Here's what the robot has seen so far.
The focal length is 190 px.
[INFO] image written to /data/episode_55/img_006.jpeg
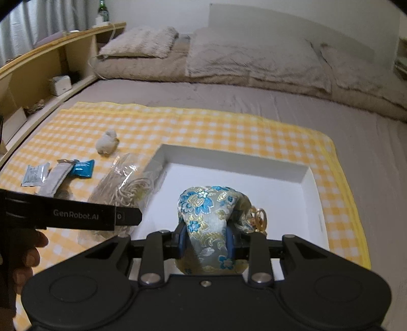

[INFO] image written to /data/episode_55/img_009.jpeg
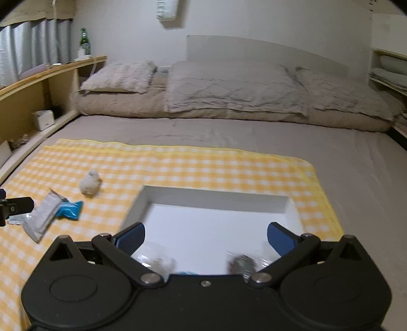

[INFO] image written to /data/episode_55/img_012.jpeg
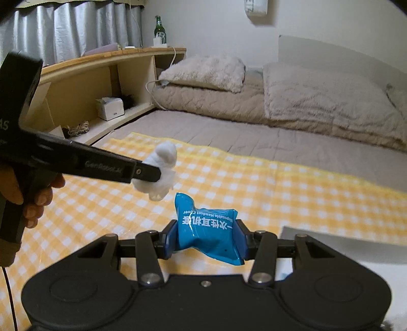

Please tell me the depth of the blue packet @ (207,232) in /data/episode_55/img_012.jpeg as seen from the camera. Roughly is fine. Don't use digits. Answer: five inches
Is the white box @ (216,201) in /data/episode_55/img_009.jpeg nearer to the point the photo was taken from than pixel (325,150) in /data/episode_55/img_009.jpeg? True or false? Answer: true
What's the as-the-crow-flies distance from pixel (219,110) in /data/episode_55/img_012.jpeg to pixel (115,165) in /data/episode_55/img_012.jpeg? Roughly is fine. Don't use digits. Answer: twenty-six inches
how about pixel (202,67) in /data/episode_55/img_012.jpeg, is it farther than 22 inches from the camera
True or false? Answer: true
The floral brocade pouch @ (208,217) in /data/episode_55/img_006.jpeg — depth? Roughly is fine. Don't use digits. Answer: five inches
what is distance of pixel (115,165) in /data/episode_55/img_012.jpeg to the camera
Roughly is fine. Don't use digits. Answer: five inches
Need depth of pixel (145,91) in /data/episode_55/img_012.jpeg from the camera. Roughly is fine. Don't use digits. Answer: thirty-three inches
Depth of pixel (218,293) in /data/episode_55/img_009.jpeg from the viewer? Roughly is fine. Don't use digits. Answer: two inches
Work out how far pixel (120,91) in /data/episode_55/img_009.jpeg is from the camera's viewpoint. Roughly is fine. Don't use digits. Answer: thirty-three inches
